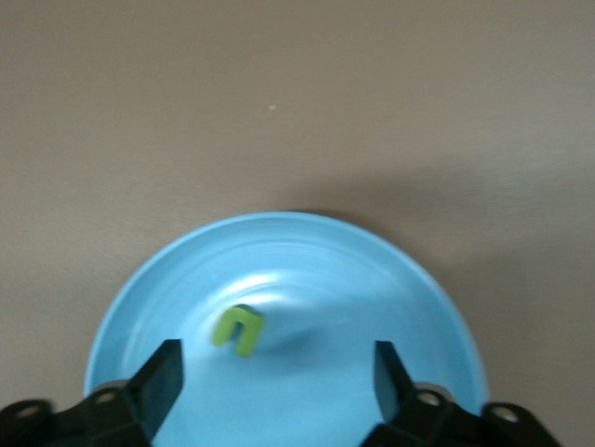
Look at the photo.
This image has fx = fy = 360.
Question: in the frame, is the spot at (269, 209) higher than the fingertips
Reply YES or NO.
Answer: YES

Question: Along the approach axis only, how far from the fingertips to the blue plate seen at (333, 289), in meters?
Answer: 0.033 m

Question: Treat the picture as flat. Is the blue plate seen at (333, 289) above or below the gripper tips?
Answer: above

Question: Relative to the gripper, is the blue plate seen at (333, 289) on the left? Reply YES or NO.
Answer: NO

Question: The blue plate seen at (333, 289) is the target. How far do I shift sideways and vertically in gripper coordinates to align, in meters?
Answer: 0.028 m right, then 0.026 m up

